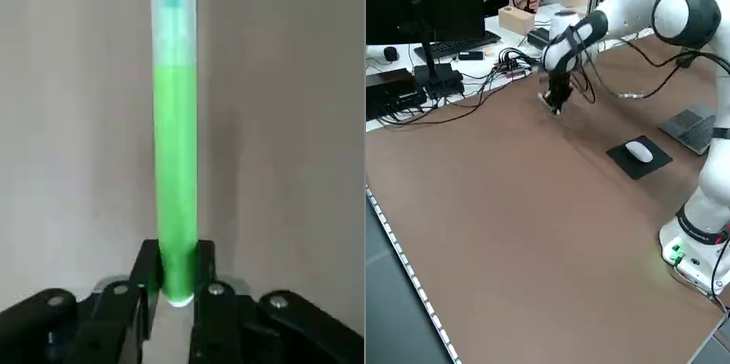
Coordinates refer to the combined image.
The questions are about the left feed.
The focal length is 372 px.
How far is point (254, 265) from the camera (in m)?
0.24
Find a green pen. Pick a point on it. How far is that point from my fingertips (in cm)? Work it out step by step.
Where the fingertips would meet: pixel (179, 260), depth: about 15.6 cm
Green pen: pixel (176, 125), depth: about 12.7 cm
Forward = object depth - fingertip depth = 12.7 - 15.6 = -2.9 cm
Right of the fingertips: about 0.0 cm
Down from the fingertips: about -5.6 cm
Distance = sqrt(forward^2 + right^2 + down^2) = sqrt((-2.9)^2 + 0.0^2 + (-5.6)^2) = 6.3 cm
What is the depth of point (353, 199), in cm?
23.4
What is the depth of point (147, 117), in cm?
22.5
